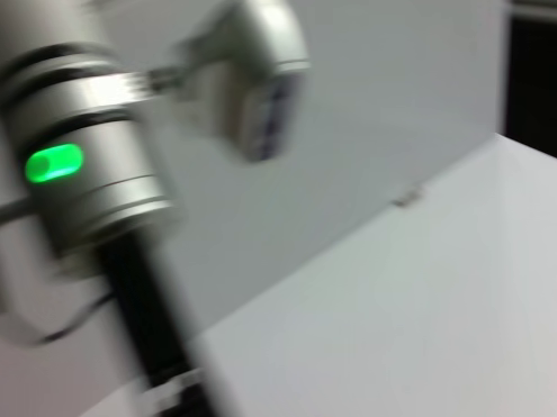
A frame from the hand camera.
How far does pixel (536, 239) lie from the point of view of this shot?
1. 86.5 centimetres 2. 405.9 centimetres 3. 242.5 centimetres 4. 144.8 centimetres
1
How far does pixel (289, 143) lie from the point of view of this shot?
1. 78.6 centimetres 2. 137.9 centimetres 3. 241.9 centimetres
1
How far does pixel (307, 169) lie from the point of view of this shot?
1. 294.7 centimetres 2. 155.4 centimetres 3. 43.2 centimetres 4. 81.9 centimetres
4
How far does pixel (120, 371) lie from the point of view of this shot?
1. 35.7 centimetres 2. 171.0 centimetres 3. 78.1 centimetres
3
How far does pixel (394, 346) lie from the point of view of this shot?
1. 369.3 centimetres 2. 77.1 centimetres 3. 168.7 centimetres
2
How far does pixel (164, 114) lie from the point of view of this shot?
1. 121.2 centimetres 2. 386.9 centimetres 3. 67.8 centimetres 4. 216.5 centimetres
3
